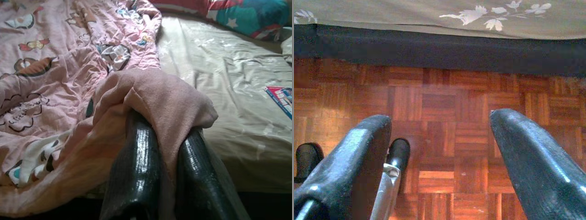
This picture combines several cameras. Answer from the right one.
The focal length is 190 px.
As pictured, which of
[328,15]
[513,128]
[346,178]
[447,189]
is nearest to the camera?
[346,178]

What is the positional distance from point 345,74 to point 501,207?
765 mm

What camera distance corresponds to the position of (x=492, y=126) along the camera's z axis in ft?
0.32

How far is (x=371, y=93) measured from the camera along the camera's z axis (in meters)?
0.68

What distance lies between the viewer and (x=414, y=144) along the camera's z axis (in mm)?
674

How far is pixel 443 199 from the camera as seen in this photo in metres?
0.67

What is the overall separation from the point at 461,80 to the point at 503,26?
11.48 inches

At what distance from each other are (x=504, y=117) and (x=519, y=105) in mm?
704

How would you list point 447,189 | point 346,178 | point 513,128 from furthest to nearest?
1. point 447,189
2. point 513,128
3. point 346,178

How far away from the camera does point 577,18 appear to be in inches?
16.29

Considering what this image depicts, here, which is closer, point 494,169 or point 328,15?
point 328,15

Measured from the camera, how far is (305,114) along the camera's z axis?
25.53 inches

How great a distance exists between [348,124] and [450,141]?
14.92 inches

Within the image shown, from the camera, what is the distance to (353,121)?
0.67 meters

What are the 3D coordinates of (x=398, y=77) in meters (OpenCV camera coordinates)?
(-0.155, -0.116, 0.692)

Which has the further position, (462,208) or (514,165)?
(462,208)

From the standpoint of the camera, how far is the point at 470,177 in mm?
682

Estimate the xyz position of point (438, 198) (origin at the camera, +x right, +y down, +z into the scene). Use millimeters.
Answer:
(-3, 328, 664)

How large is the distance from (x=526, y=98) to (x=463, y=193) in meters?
0.45

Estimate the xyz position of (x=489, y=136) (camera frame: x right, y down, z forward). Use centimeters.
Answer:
(19.0, 11.1, 70.5)

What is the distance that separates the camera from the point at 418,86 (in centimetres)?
69.7

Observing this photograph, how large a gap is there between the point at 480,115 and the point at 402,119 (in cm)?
29.9
